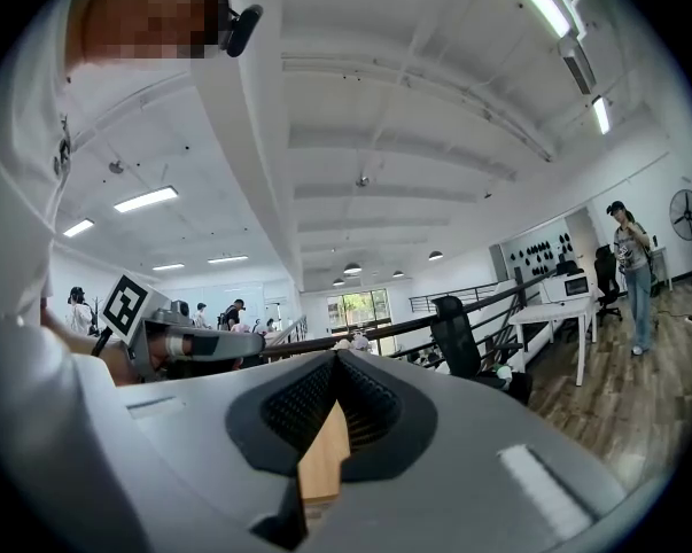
1. is the camera less than 3 feet away from the spot at <193, 165>
Options: No | Yes
No
2. Estimate the camera's range to the spot at <491, 204>.
Options: 30.4 feet | 14.3 feet
14.3 feet
3. Estimate the distance that separates the spot at <371, 228> and the spot at <434, 257>.
Options: 8.0 feet | 17.4 feet
8.0 feet
4. Could you check which is nearer to the camera, the spot at <318, 124> or the spot at <393, 207>?
Options: the spot at <318, 124> | the spot at <393, 207>
the spot at <318, 124>
5. How far does the spot at <324, 184> lie from the point of view of this shot?
Options: 16.8 feet | 11.4 feet | 24.6 feet
11.4 feet
6. Could you check if the spot at <371, 228> is closer to the camera than 9 feet?
Options: Yes | No
No
7. The spot at <491, 204> from the spot at <324, 184>, distance?
Options: 17.1 feet | 25.6 feet
17.1 feet
8. how far is the spot at <393, 207> from the spot at <318, 124> in real life
Options: 74.6 feet | 39.4 feet | 20.8 feet | 11.0 feet
11.0 feet
